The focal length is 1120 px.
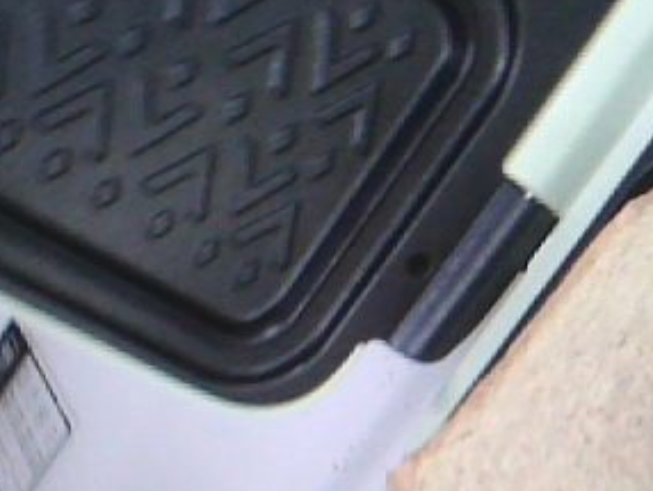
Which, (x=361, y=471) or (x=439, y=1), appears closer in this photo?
(x=439, y=1)

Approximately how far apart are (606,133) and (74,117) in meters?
0.13

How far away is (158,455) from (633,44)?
277 millimetres

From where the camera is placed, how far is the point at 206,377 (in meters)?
0.28

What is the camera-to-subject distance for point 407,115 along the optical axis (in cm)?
27.0

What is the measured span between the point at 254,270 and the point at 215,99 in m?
0.04

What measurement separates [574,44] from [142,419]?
286 mm

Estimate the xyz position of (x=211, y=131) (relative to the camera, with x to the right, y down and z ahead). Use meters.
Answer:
(-0.026, -0.026, 0.258)

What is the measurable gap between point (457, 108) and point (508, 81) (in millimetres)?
14

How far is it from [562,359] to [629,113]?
69 millimetres

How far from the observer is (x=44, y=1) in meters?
0.24

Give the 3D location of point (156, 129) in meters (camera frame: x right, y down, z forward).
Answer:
(-0.038, -0.026, 0.252)

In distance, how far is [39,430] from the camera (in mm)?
560

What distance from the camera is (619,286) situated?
0.24 m

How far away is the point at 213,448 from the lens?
17.51 inches

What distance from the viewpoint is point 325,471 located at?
0.39 metres

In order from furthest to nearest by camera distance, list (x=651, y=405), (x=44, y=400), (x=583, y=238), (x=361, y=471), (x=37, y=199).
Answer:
(x=44, y=400) > (x=361, y=471) > (x=583, y=238) > (x=37, y=199) > (x=651, y=405)

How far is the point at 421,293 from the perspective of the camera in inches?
11.24

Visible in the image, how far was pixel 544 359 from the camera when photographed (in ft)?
0.82

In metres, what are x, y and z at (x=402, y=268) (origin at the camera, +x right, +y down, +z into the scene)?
(0.019, 0.006, 0.282)

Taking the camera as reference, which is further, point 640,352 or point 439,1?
point 439,1

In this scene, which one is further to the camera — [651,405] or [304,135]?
[304,135]

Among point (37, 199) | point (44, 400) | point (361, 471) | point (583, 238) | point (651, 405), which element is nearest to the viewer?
point (651, 405)
